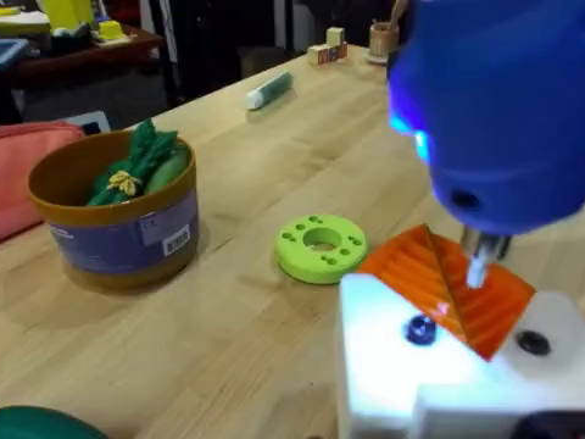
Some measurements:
whats closer to the camera the point at (529, 226) or the bucket at pixel (116, 220)
(a) the point at (529, 226)
(b) the bucket at pixel (116, 220)
-> (a)
Please verify whether the lens is less than 7 inches from the vegetable at pixel (141, 165).
(a) Yes
(b) No
-> (b)
Compute the depth of the point at (489, 95) in camera coordinates.
(a) 7.8 inches
(b) 3.6 inches
-> (b)
